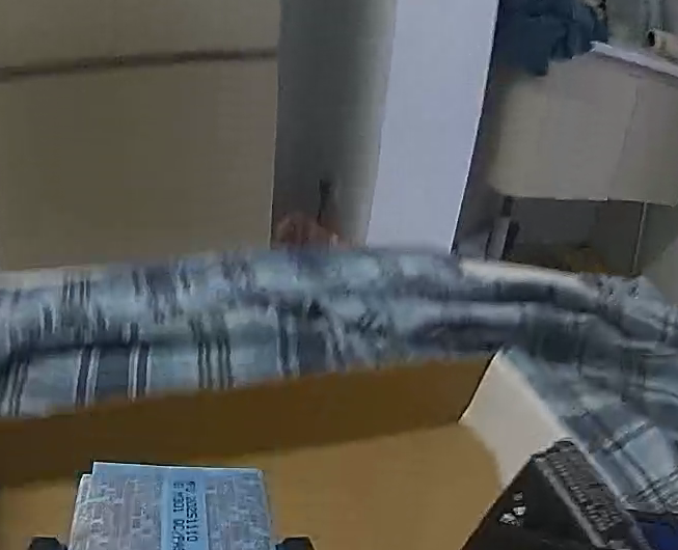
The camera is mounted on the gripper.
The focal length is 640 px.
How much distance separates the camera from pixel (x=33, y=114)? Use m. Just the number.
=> 0.94
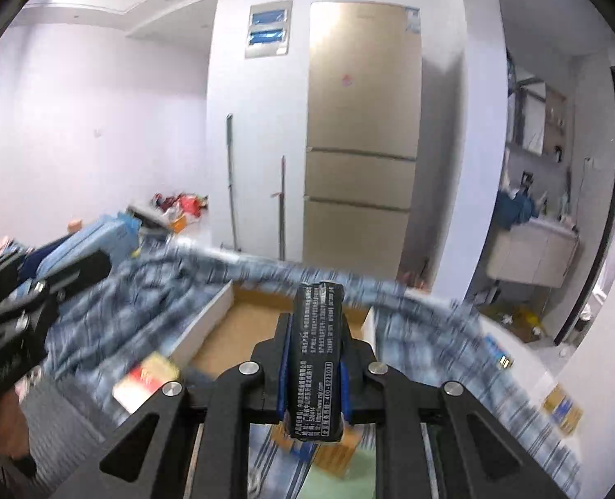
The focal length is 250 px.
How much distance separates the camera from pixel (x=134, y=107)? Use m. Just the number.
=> 2.02
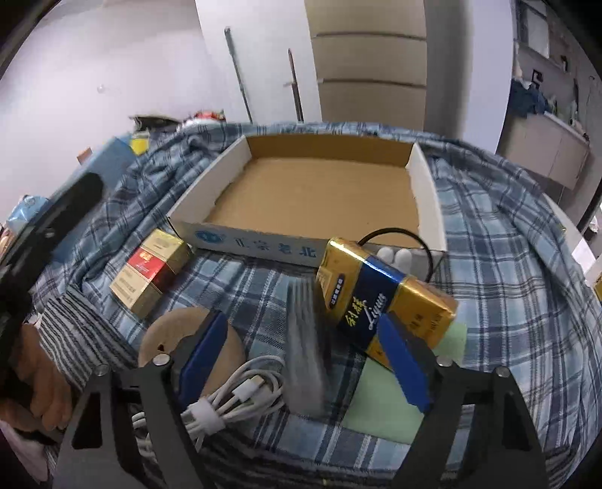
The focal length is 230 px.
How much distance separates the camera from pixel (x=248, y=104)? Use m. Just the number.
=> 1.52
